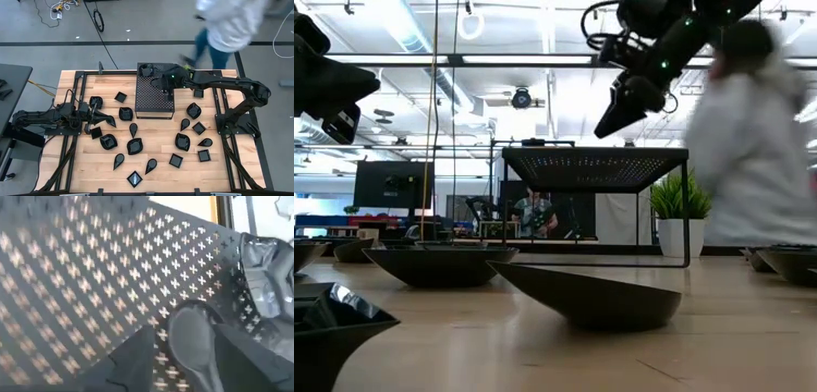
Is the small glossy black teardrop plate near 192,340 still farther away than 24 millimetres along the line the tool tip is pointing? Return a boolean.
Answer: true
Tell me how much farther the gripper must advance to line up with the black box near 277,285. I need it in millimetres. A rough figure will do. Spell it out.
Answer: eighty-six millimetres
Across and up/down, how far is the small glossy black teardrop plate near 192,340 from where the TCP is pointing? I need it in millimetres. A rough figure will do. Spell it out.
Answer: right ten millimetres / down thirty-six millimetres
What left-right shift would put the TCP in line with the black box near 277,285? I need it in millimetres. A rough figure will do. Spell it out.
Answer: right seventy-nine millimetres
